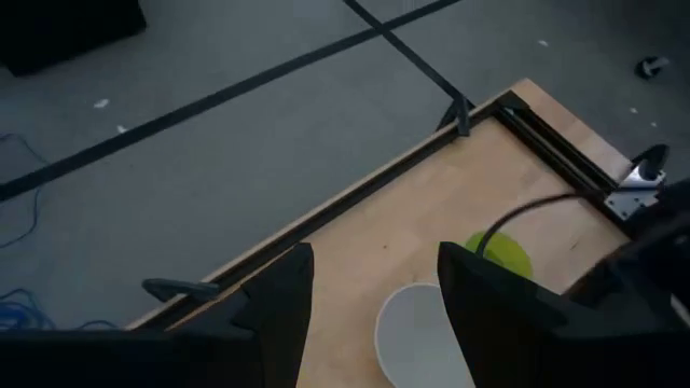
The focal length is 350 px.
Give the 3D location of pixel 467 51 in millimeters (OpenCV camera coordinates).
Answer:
(724, -881, 2095)

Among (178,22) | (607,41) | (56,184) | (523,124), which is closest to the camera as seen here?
(523,124)

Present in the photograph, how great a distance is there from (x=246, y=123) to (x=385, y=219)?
3.654ft

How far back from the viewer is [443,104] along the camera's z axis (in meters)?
1.808

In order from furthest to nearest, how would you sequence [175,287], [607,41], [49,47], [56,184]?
[607,41] > [49,47] > [56,184] > [175,287]

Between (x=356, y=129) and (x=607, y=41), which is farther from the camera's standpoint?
(x=607, y=41)

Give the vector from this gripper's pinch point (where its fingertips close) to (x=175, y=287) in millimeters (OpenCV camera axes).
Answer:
(-242, 103, 358)

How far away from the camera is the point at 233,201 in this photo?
1.341 metres

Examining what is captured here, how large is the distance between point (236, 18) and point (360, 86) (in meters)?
0.780

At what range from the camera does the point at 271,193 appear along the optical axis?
1381mm

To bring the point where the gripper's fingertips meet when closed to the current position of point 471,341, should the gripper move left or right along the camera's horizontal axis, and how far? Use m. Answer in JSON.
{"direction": "right", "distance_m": 0.021}

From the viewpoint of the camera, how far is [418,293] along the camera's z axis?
500mm

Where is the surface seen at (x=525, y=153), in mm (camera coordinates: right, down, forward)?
(382, -93, 744)

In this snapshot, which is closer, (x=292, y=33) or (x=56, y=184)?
(x=56, y=184)

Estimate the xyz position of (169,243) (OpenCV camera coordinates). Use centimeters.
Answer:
(-62.8, 16.3, 122.8)

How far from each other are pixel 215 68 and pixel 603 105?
2187 millimetres

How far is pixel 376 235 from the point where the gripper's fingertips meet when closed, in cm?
49.0

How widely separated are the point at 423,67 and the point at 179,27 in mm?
1300

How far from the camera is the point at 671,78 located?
7.413ft

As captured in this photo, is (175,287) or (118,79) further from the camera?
(118,79)

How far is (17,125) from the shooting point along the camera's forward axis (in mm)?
1362

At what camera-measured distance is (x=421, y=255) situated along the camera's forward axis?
1.937 ft

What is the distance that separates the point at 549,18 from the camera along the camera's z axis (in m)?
2.400

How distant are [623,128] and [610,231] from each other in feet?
5.700

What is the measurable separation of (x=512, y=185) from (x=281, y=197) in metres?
0.903

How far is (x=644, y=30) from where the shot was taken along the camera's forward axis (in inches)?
98.48

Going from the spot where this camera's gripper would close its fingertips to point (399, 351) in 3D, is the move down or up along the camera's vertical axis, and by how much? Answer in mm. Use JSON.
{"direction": "down", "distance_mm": 200}
